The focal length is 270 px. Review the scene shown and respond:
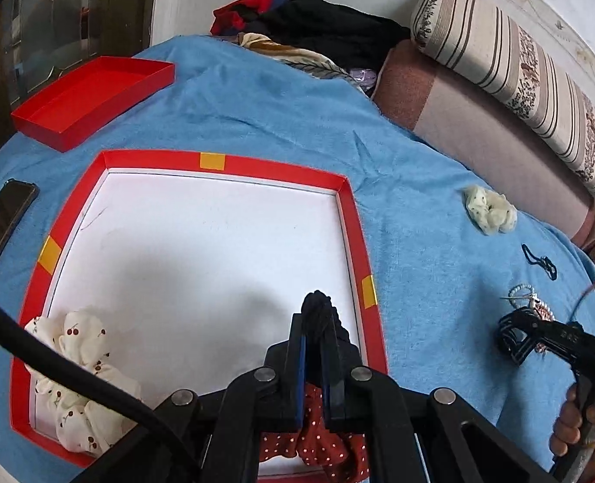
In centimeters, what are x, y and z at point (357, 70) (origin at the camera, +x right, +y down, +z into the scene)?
(13.0, -39.7, 51.1)

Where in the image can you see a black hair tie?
[318, 305]

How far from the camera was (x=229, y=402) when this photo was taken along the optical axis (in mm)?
65

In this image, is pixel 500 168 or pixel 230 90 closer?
pixel 230 90

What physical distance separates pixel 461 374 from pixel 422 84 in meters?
0.536

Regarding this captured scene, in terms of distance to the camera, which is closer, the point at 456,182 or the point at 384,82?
the point at 456,182

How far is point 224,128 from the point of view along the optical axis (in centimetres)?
30.9

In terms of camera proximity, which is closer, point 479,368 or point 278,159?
point 479,368

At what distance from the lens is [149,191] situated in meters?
0.225

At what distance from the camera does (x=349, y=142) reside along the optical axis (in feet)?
1.188

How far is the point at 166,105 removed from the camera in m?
0.331

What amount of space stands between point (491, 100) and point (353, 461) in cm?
66.1

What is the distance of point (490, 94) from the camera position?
15.90 inches

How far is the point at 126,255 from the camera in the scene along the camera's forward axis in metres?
0.184

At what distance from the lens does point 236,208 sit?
0.786ft

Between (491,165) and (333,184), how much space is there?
1.566ft

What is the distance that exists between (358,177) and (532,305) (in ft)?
1.054

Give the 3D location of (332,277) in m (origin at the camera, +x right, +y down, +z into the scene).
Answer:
(0.030, 0.031, 0.224)
